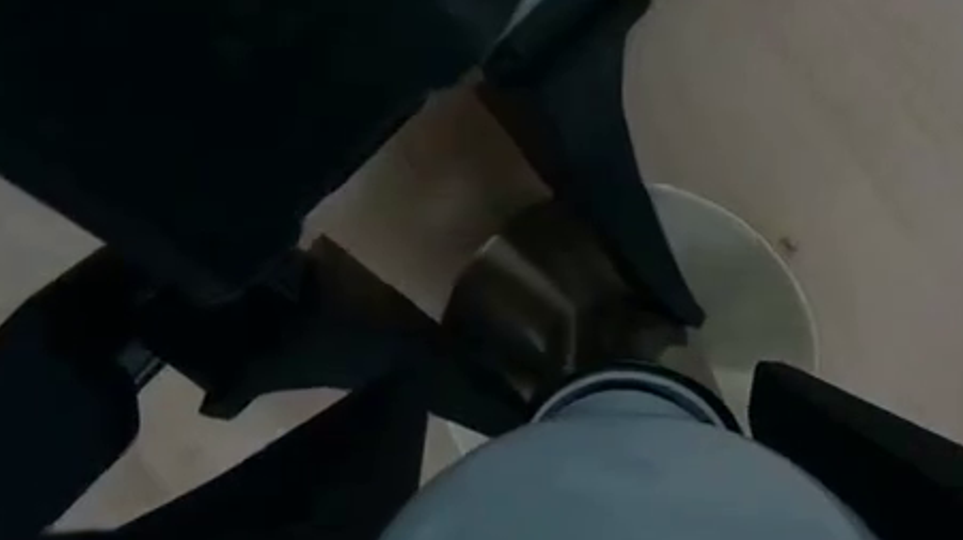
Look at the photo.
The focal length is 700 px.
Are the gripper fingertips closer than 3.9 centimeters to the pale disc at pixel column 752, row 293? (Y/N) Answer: N
